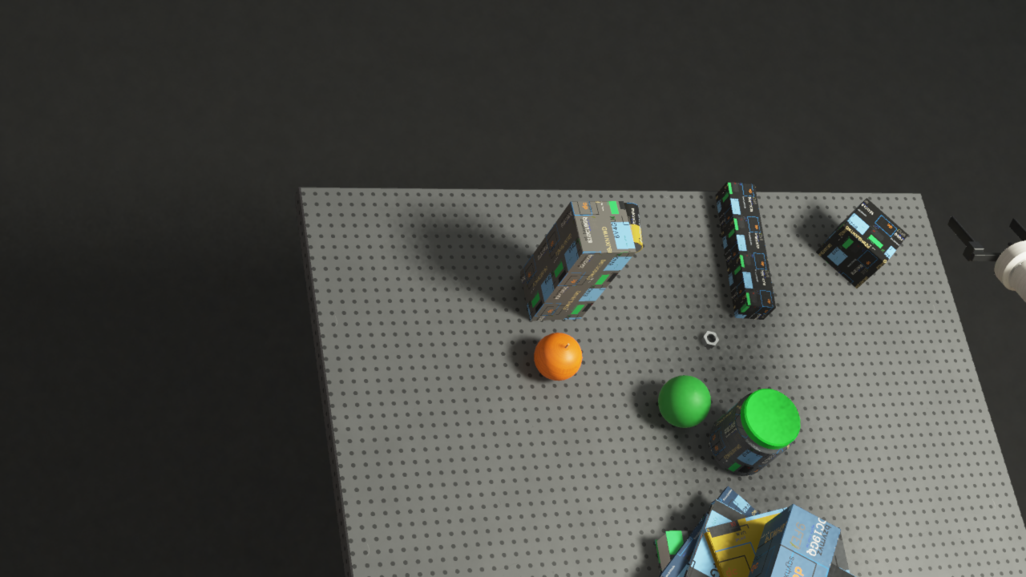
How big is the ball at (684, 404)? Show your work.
Actual size ≈ 6.5 cm
Endpoints: (684, 375), (684, 427)
Size in the image = 427 - 375 = 52 px
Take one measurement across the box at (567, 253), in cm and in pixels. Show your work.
Actual size ≈ 9.7 cm
Endpoints: (546, 236), (607, 285)
Size in the image = √((607 - 546)² + (285 - 236)²) = 78 px
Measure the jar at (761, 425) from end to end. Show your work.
Actual size ≈ 12.1 cm
Endpoints: (717, 461), (791, 402)
Size in the image = √((791 - 717)² + (461 - 402)²) = 95 px
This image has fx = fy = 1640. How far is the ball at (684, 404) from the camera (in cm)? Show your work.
Depth = focal length × actual size / size in the image = 1640 × 6.5 / 52 = 205.0 cm
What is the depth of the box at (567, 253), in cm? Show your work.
Depth = focal length × actual size / size in the image = 1640 × 9.7 / 78 = 203.9 cm
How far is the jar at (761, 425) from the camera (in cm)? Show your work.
Depth = focal length × actual size / size in the image = 1640 × 12.1 / 95 = 208.9 cm
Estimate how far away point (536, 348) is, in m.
2.05
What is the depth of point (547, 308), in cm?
207.6
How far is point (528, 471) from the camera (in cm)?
200.4
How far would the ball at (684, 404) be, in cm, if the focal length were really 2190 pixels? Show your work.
Depth = focal length × actual size / size in the image = 2190 × 6.5 / 52 = 273.8 cm
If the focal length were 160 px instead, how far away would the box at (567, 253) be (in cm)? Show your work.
Depth = focal length × actual size / size in the image = 160 × 9.7 / 78 = 19.9 cm
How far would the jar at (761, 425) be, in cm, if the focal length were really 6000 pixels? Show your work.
Depth = focal length × actual size / size in the image = 6000 × 12.1 / 95 = 764.2 cm
